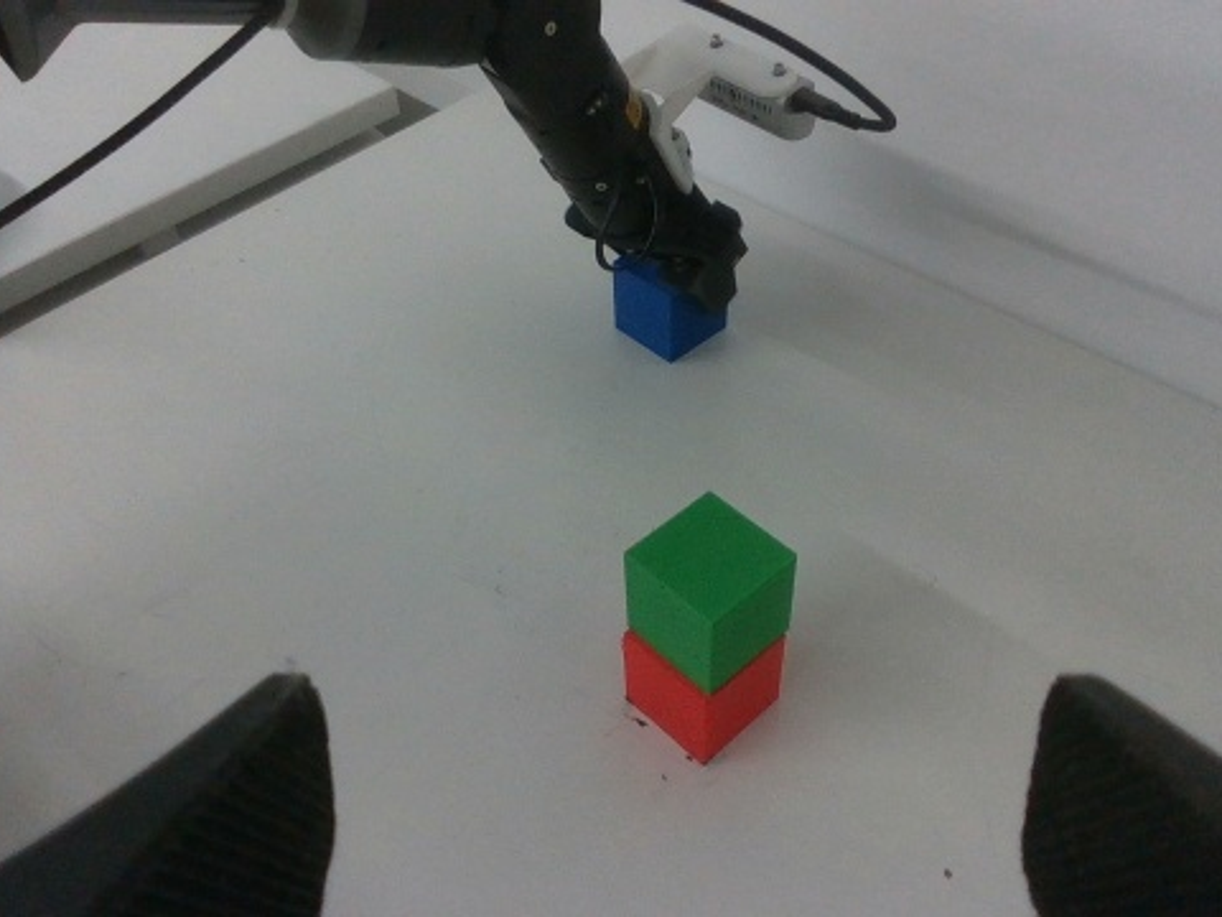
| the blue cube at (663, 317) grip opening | 6.4cm. |
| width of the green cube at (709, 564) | 7.2cm. |
